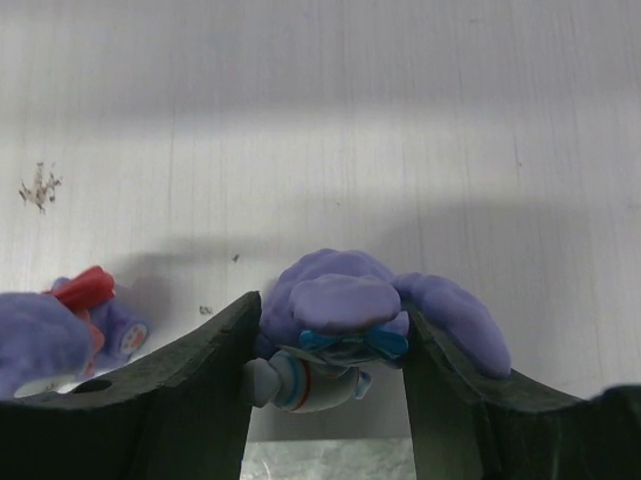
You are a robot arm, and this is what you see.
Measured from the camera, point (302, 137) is 16.7 centimeters away.
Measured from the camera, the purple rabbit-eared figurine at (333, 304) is 10.9 centimeters away.
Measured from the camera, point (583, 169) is 15.3 centimeters away.
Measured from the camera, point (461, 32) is 16.6 centimeters away.
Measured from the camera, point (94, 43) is 18.3 centimeters away.
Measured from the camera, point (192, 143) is 17.1 centimeters away.
